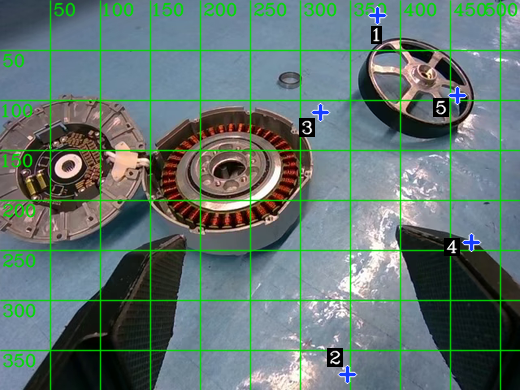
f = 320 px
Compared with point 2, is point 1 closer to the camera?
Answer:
No.
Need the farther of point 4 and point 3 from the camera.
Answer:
Point 3.
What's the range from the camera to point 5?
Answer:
~24.6 cm.
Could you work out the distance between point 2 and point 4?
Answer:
~8.8 cm.
